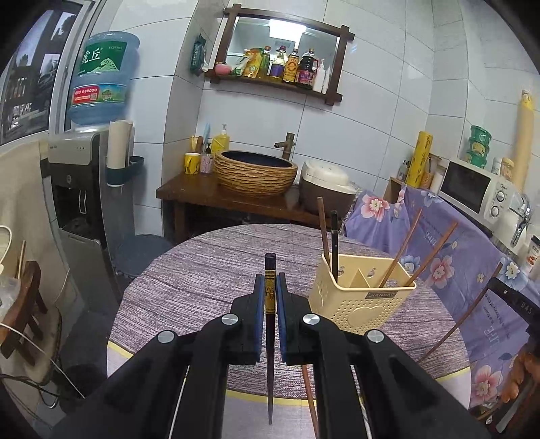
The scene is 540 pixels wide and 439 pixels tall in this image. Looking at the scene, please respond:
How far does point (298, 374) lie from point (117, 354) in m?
0.273

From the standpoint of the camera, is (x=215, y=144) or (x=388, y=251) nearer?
(x=388, y=251)

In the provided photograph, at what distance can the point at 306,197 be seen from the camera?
0.817 metres

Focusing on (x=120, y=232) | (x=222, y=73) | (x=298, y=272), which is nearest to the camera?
(x=298, y=272)

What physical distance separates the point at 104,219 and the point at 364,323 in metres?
0.886

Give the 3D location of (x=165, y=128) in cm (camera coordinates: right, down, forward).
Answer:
(-43.3, -40.5, 71.0)

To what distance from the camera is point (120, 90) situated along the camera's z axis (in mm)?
505

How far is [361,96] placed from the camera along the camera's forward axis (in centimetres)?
99.0

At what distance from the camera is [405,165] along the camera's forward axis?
112.7 centimetres

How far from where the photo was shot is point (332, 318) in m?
0.247

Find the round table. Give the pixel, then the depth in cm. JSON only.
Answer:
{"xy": [203, 270], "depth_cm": 40.8}

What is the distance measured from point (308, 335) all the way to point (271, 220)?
851mm

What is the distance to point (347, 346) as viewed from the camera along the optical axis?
58mm

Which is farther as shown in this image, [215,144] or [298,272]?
[215,144]

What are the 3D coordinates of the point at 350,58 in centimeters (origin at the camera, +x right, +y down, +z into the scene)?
(48.2, -101.4, 87.4)

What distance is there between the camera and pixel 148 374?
0.044 meters

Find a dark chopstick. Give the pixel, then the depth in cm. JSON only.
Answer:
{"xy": [270, 338], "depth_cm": 12.0}

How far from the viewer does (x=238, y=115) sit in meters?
1.049

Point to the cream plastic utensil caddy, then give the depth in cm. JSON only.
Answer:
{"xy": [358, 304], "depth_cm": 23.6}

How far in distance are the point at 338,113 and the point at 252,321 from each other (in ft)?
4.171
